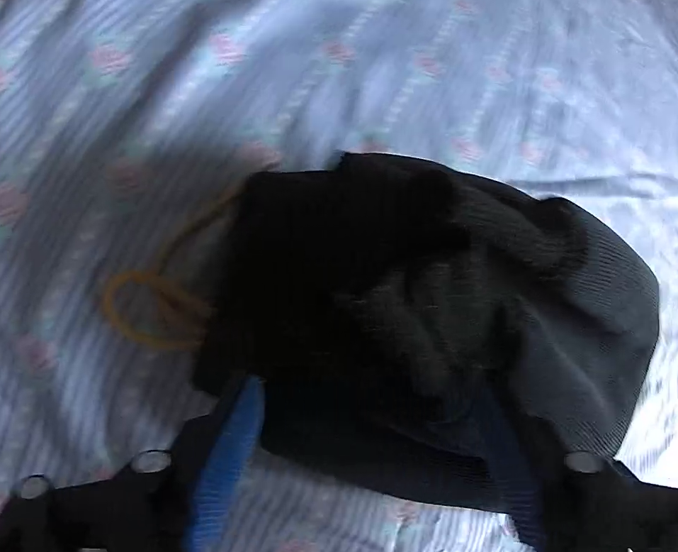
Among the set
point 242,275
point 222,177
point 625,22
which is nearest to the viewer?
point 242,275

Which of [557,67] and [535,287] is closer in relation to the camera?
[535,287]

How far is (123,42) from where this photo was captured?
0.615 ft

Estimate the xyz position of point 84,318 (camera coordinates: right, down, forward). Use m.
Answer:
(-0.112, 0.019, 0.168)

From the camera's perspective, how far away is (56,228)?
16.7cm

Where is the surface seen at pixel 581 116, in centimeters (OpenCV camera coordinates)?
(22.4, -14.8, 34.1)

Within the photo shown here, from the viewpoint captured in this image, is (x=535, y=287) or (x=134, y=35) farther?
(x=134, y=35)

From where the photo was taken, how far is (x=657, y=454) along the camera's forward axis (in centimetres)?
33.8

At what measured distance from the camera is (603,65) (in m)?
0.391

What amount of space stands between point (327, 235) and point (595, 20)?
1.686 ft

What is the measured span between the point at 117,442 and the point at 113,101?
0.528 ft

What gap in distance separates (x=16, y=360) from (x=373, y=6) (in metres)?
0.298

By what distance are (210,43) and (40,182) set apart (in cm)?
11.5

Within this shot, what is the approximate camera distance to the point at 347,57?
0.796 ft

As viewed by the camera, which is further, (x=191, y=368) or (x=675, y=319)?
(x=675, y=319)

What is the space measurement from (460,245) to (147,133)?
153 millimetres

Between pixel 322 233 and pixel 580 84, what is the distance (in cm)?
35.6

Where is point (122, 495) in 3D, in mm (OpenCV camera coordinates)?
(-42, 42, 68)

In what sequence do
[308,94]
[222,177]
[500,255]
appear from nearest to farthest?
[500,255]
[222,177]
[308,94]

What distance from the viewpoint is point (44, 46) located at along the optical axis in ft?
0.551

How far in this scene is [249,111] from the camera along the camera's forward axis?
212mm

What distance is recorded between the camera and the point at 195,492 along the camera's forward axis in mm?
71

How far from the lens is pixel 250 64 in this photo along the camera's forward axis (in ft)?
0.708
